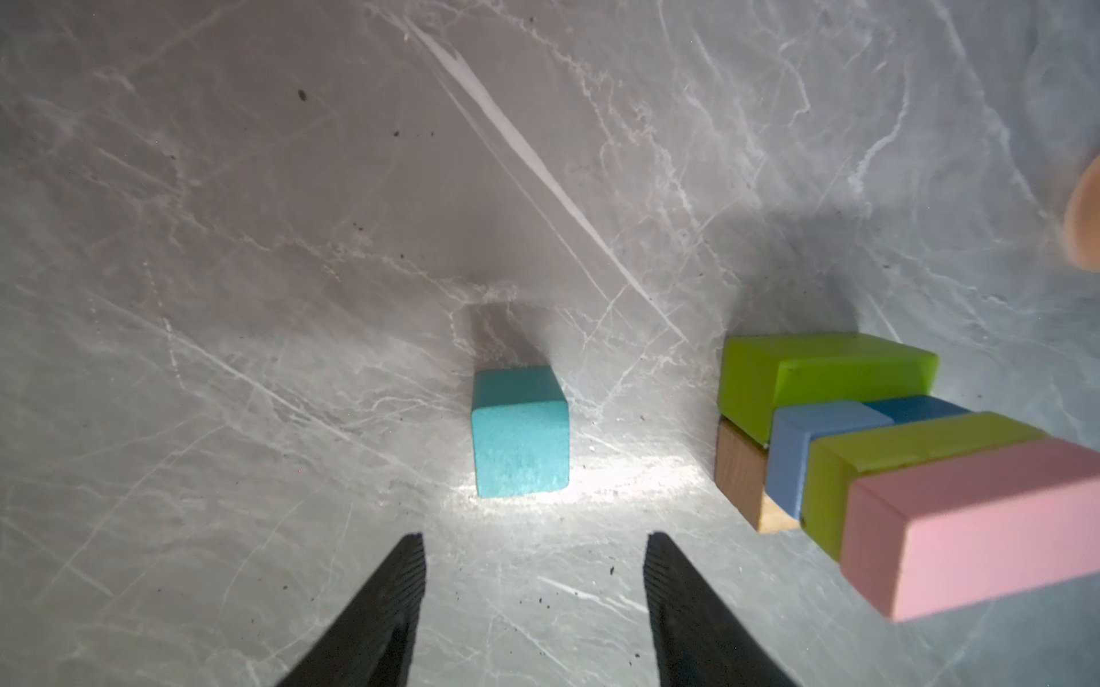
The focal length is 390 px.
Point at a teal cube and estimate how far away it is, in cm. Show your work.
Position in the image: (519, 439)
Edges: (472, 435), (569, 427)
Span in pixels = √((569 − 472)² + (435 − 427)²) = 97 px
Actual span ≈ 3.0 cm
Distance = focal length × actual span ÷ span in pixels = 390 × 3.0 ÷ 97 = 12.1 cm
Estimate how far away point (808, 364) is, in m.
0.13
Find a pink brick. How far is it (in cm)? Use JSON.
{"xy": [975, 536], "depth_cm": 8.8}
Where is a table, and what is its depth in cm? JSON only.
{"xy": [238, 238], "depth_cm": 12.4}
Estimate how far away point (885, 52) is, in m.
0.14
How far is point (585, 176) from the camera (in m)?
0.13
